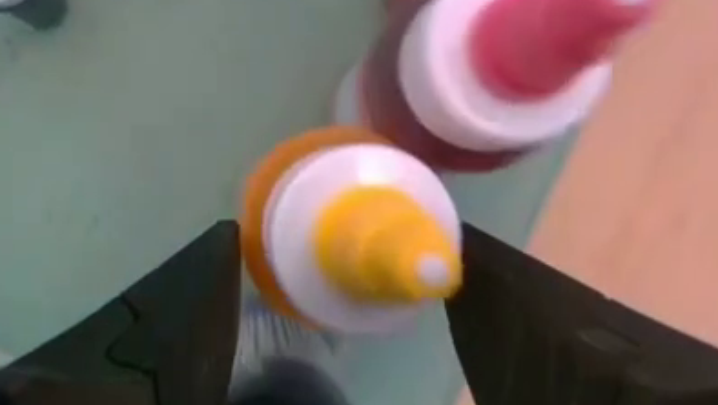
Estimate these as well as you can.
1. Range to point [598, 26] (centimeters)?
That's 6.3 cm.
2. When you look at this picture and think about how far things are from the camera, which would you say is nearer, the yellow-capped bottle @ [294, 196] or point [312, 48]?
Pretty sure it's the yellow-capped bottle @ [294, 196].
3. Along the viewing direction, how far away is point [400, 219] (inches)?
Estimated at 2.8 in.
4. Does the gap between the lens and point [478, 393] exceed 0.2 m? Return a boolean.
false
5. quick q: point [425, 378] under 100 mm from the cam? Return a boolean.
false
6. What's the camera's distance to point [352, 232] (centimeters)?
That's 7.3 cm.
